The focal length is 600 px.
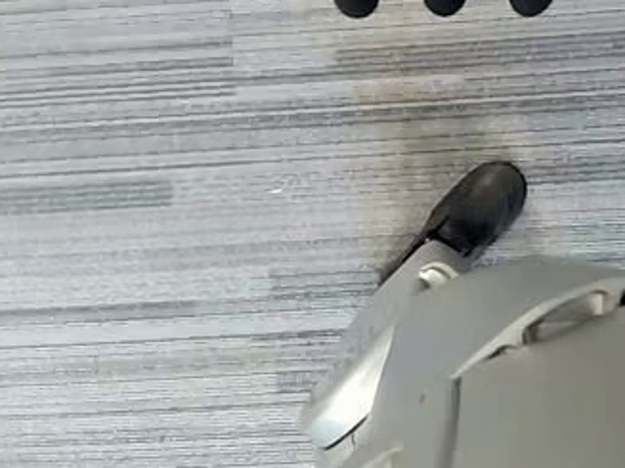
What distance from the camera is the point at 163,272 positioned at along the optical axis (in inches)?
26.43

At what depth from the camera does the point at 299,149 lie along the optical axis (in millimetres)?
624

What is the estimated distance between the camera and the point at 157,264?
2.205ft

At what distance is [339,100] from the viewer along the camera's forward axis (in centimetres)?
61.0

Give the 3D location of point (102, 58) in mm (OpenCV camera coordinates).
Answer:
(-218, -187, 665)

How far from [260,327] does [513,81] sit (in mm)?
362

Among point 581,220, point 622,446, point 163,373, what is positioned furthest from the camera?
point 163,373

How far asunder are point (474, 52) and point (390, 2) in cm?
10.0

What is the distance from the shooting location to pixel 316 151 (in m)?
0.619

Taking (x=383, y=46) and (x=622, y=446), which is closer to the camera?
(x=622, y=446)

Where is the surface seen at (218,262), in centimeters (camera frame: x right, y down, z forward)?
(-9.5, 2.8, 65.4)

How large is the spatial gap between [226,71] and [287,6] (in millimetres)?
93

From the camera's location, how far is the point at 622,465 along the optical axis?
0.360ft

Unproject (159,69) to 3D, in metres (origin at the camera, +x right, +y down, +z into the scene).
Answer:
(-0.158, -0.174, 0.652)

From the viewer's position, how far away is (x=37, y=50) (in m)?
0.681

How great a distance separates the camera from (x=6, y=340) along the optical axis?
721 mm

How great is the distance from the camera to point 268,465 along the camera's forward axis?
66.3cm

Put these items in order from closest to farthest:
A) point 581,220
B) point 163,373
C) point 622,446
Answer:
point 622,446
point 581,220
point 163,373

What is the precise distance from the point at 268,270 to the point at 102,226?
185 millimetres

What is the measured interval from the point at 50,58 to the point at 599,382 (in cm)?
68.0

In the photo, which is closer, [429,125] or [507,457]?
[507,457]

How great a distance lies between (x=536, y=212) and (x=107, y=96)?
461 millimetres

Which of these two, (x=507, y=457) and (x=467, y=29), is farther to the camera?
(x=467, y=29)
